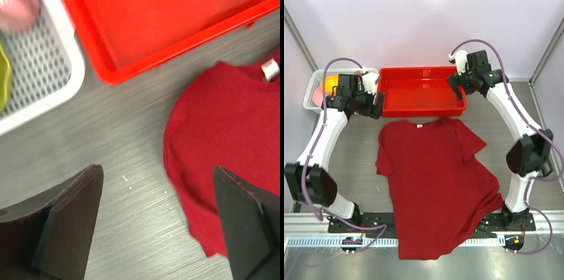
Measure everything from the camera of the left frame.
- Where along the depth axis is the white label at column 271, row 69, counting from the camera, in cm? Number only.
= 30.9
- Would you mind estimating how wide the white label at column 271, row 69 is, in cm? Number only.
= 2.3
